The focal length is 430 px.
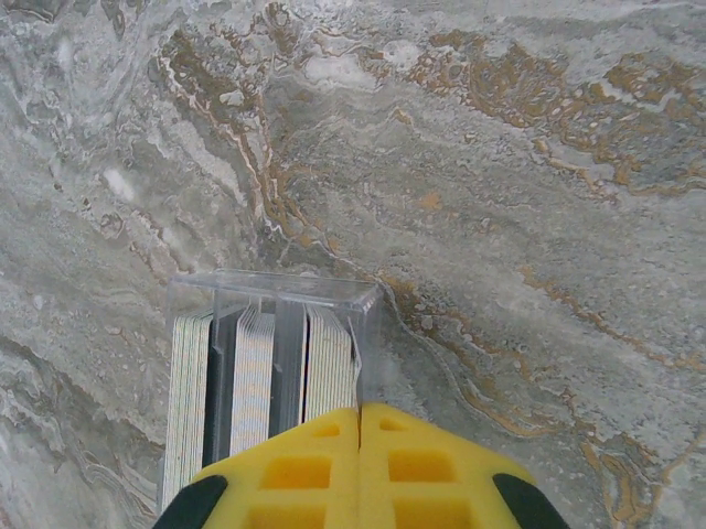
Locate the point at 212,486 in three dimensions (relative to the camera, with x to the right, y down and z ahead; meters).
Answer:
(-0.020, 0.032, 0.061)

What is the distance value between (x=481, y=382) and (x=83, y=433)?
0.848ft

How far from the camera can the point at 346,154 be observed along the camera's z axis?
0.194 m

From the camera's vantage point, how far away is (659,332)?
14.2cm

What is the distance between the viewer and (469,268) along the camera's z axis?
17.0 cm

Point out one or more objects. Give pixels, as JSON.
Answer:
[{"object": "clear rectangular plastic box", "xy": [276, 292]}]

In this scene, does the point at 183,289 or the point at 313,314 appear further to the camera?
the point at 183,289

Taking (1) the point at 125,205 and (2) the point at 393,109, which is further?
(1) the point at 125,205

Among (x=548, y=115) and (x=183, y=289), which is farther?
(x=183, y=289)

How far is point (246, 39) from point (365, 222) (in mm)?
119

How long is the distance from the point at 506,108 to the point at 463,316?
0.082m

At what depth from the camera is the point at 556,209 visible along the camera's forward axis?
0.513 ft

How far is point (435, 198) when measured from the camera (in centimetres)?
17.6

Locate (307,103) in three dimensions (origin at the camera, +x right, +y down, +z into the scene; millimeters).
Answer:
(-22, -77, 204)

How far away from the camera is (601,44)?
0.150 m

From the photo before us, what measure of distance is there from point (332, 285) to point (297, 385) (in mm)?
57

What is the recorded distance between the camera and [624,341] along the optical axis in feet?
0.480

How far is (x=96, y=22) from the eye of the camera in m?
0.275
